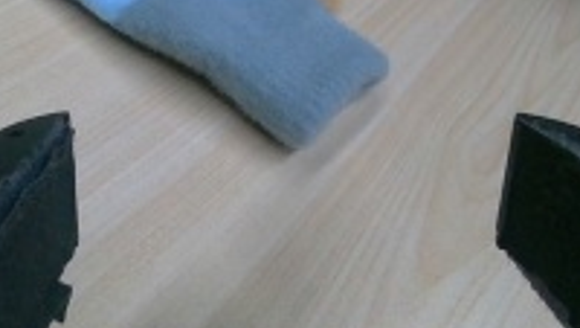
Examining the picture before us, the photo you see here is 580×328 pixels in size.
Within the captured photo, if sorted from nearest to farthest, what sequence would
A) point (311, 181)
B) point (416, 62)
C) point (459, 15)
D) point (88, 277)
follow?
1. point (88, 277)
2. point (311, 181)
3. point (416, 62)
4. point (459, 15)

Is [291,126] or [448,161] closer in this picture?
[291,126]

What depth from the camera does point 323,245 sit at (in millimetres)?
170

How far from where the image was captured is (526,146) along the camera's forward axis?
0.095 metres

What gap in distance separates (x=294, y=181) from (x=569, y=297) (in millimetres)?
98

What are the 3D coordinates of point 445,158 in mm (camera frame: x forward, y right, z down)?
(209, 50, -2)

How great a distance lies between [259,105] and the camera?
6.74 inches

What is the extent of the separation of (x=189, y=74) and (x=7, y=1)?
5.7 centimetres

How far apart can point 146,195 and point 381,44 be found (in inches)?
4.55

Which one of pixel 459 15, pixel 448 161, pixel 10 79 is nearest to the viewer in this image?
pixel 10 79

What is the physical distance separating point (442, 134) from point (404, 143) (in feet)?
0.058

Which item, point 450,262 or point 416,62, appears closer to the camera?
point 450,262

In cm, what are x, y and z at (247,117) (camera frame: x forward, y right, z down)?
(18.5, -1.3, -1.4)

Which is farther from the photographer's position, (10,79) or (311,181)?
(311,181)

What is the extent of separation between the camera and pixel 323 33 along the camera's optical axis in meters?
0.198

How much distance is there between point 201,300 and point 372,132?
0.084 meters

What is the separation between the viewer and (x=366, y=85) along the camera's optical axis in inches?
7.75

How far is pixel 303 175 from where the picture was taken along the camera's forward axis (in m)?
0.181

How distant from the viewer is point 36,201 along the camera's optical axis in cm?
7.9

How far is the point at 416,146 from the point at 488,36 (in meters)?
0.086

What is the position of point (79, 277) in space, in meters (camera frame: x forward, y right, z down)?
(0.138, -0.047, 0.025)

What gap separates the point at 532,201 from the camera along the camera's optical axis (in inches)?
3.71

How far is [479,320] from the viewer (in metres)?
0.176
